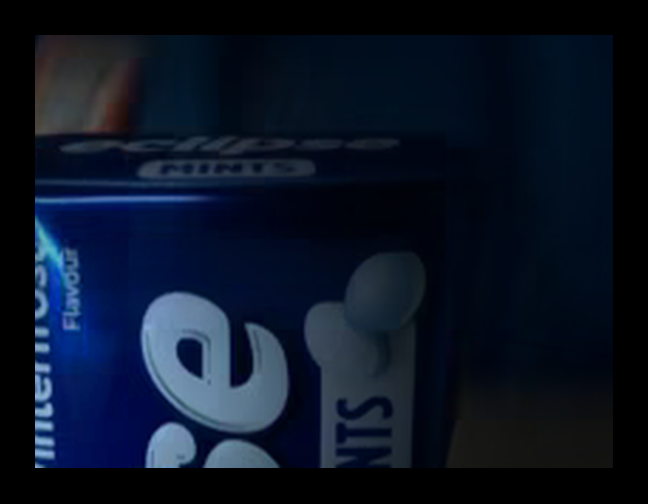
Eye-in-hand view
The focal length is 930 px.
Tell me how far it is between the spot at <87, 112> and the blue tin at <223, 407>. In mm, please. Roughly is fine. 232
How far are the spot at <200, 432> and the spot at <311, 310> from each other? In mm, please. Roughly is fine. 12
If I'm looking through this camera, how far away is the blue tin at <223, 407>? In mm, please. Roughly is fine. 66
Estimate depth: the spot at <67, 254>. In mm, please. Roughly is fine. 65
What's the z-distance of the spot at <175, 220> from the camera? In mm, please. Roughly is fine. 65
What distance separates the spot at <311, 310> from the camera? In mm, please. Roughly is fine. 65
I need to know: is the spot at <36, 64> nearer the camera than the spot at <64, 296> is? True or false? False
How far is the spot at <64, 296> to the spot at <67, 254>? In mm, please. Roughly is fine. 3
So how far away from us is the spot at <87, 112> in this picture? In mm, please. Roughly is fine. 282
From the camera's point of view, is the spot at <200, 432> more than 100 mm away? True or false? False
